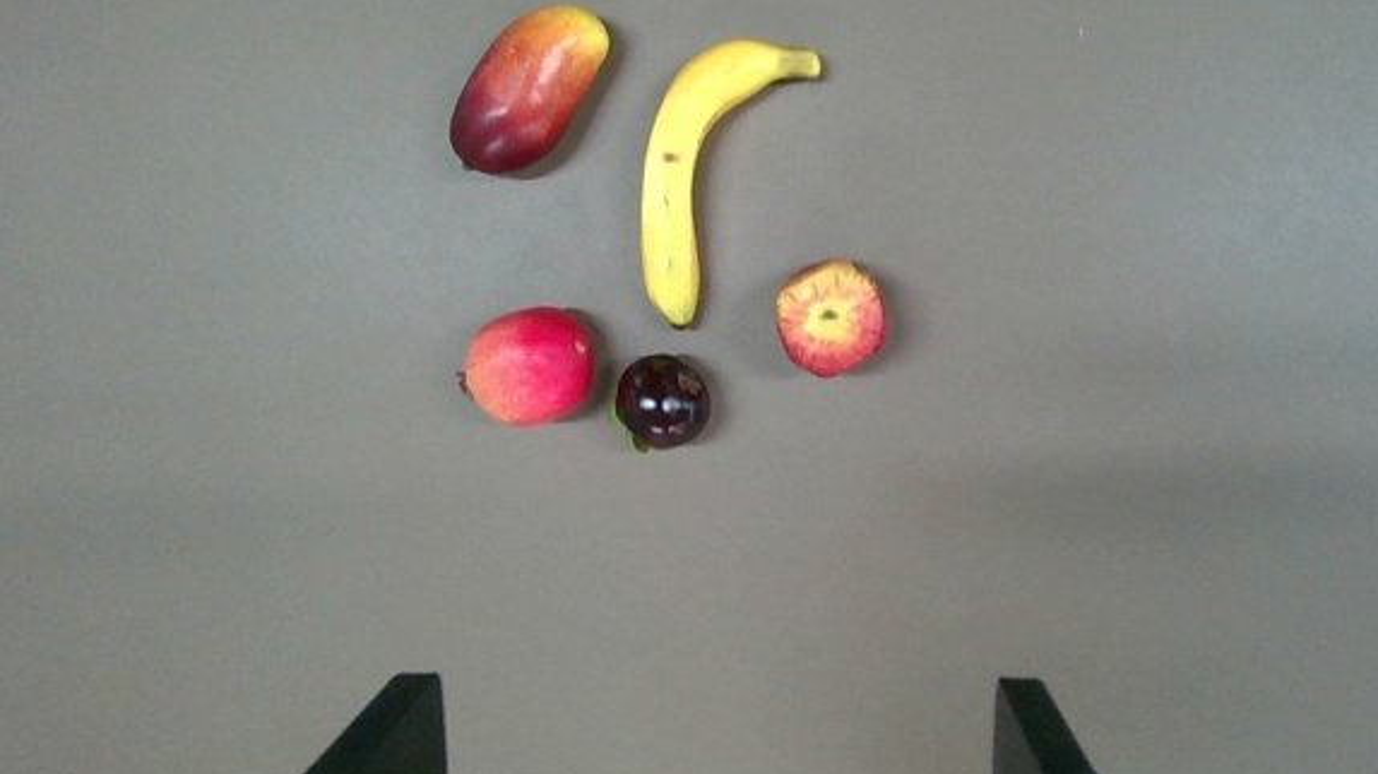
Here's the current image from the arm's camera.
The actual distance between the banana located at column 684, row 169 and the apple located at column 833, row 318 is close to 5 inches.
